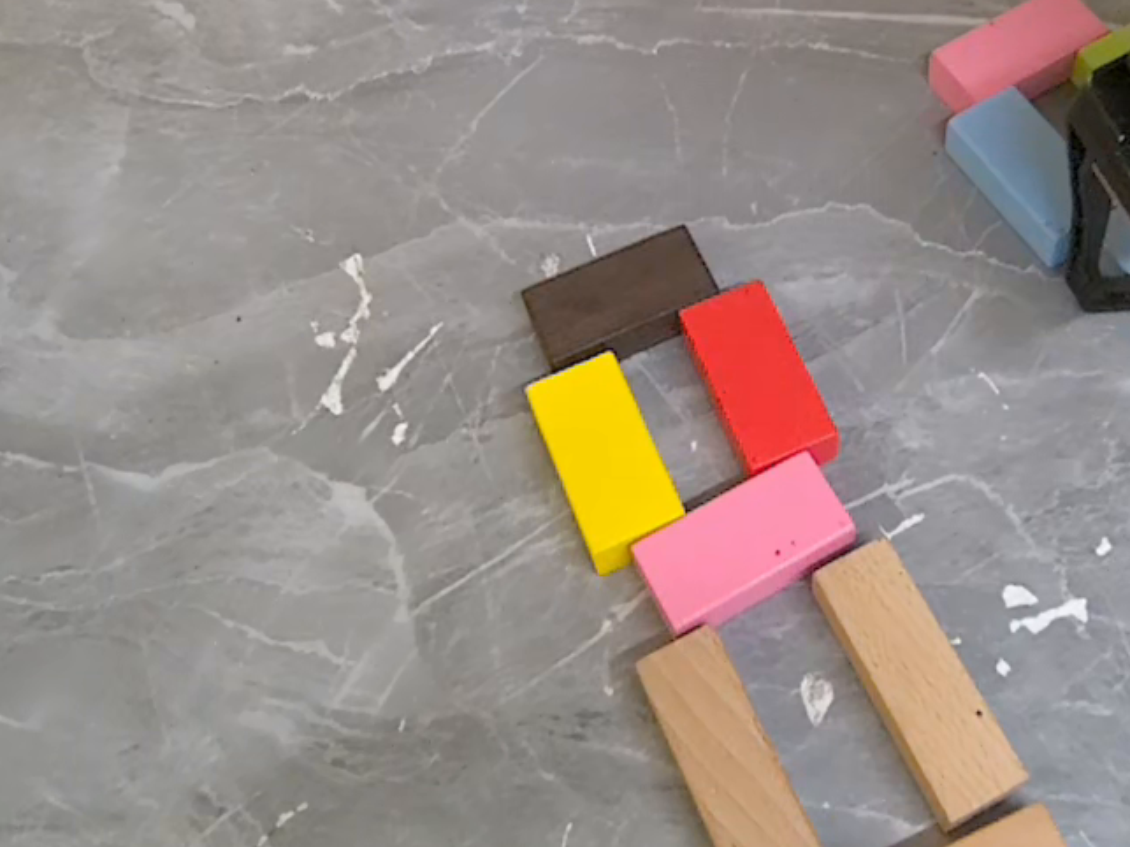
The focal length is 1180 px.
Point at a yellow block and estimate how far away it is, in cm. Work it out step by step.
Position in the image: (587, 415)
Edge pixels: (565, 369), (639, 538)
Span in pixels = sqrt((639 - 565)^2 + (538 - 369)^2) = 184 px
Actual span ≈ 5.7 cm
Depth = focal length * actual span / span in pixels = 1180 * 5.7 / 184 = 36.6 cm
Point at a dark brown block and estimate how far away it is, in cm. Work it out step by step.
Position in the image: (610, 304)
Edge pixels: (537, 337), (708, 268)
Span in pixels = sqrt((708 - 537)^2 + (337 - 268)^2) = 184 px
Actual span ≈ 5.9 cm
Depth = focal length * actual span / span in pixels = 1180 * 5.9 / 184 = 37.8 cm
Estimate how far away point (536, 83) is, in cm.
44.7
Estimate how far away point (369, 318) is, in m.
0.401
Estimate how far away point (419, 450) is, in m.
0.376
